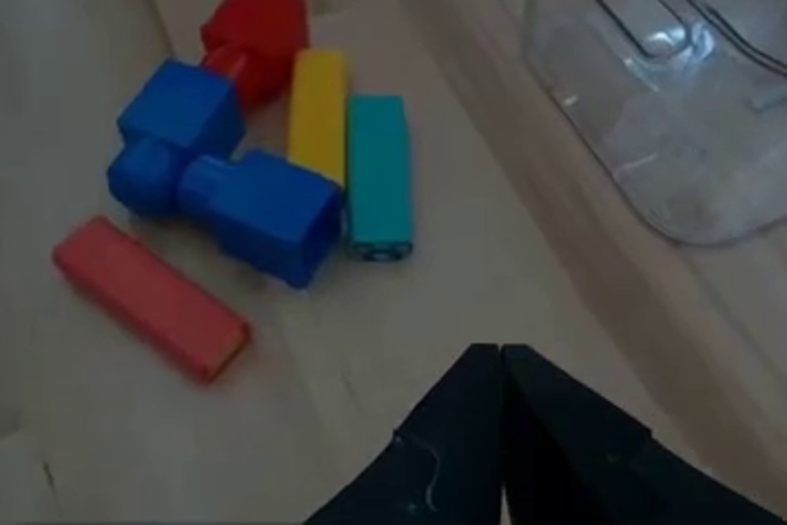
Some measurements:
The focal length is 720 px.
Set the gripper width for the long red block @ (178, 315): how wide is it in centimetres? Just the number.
2.4
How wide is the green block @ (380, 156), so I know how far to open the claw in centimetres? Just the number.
2.5
